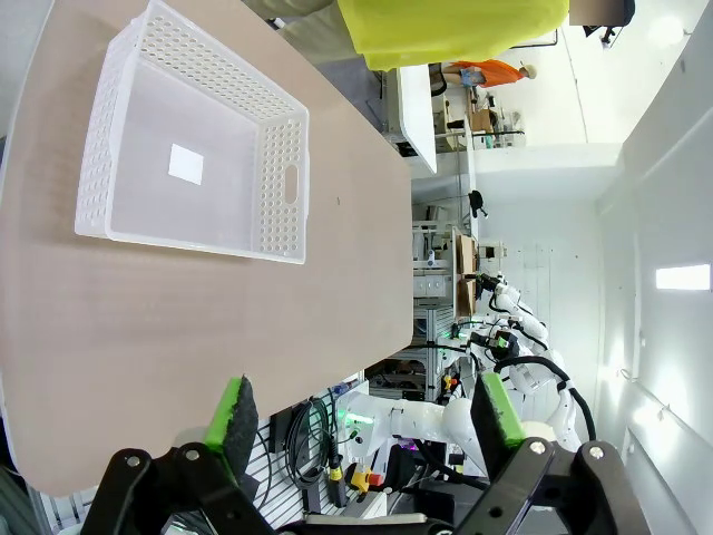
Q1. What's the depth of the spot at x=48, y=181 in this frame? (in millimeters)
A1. ~256 millimeters.

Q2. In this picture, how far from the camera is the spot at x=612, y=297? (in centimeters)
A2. ~398.6 centimeters.

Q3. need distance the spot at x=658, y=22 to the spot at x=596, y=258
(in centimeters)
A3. ~328.3 centimeters.

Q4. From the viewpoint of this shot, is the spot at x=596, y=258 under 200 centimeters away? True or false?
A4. False.

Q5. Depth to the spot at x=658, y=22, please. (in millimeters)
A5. ~3313 millimeters.

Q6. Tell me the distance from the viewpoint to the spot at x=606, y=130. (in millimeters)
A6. ~3793 millimeters.

